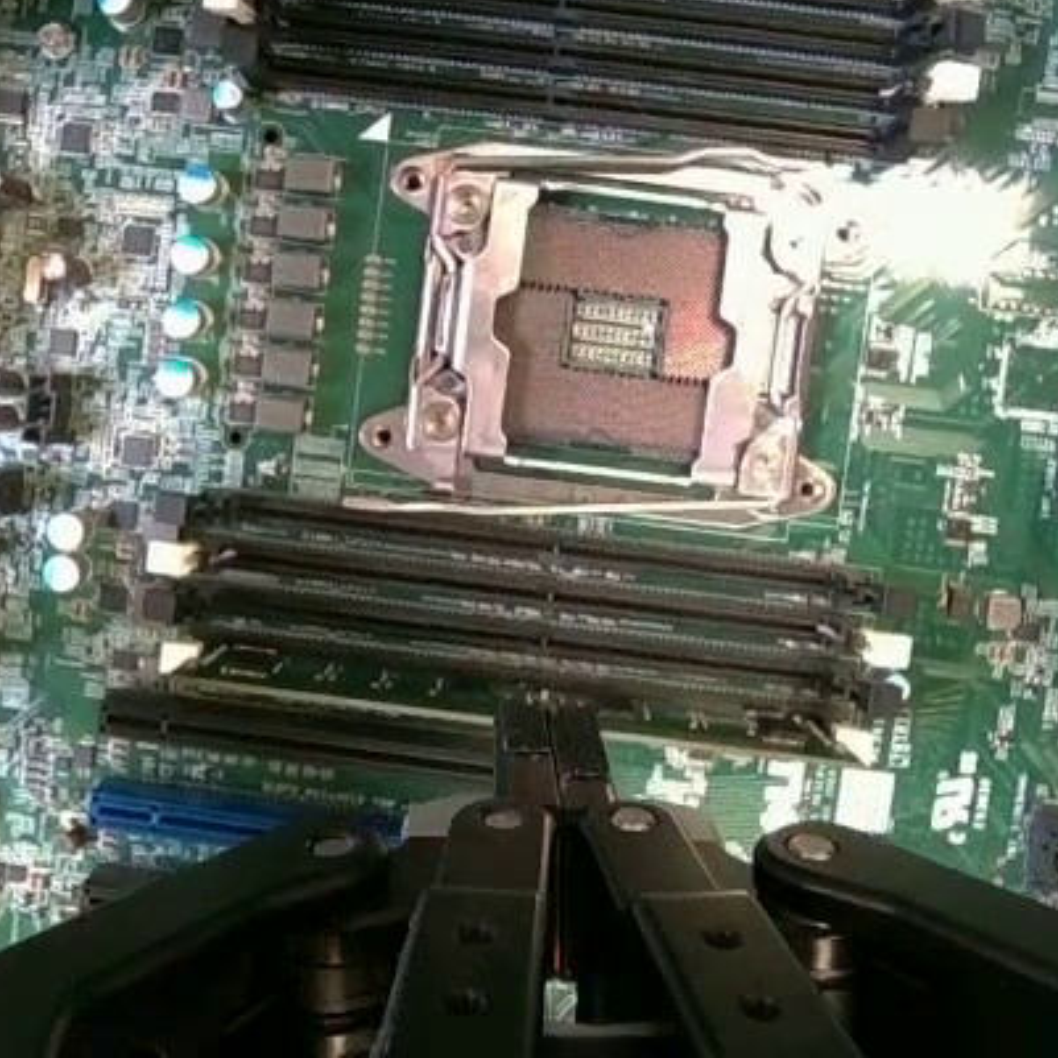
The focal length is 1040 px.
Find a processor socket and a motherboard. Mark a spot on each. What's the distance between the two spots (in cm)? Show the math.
Processor socket: at (616, 307), depth ≈ 22.2 cm
Motherboard: at (668, 320), depth ≈ 22.1 cm
Gap in the image plane ≈ 1.2 cm
Depth gap = 22.2 - 22.1 = 0.1 cm
Straight-line distance = √(gap in the image plane² + depth gap²) = √(1.2² + 0.1²) = 1.2 cm
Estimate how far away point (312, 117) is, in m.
0.225
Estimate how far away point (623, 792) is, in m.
0.226
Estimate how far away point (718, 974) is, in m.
0.076
